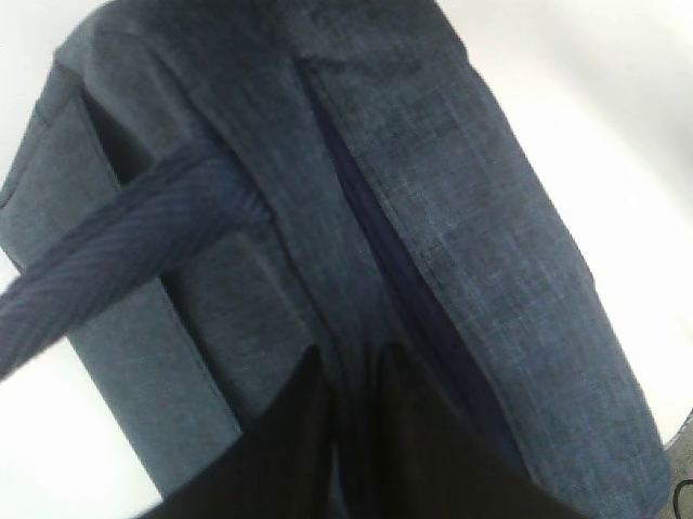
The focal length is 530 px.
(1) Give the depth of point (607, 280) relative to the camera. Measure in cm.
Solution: roughly 37.4 cm
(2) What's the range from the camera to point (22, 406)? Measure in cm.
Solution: roughly 25.6 cm
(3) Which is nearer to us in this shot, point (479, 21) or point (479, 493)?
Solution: point (479, 493)
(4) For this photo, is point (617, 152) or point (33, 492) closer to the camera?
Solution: point (33, 492)
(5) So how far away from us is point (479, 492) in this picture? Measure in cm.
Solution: roughly 6.6 cm
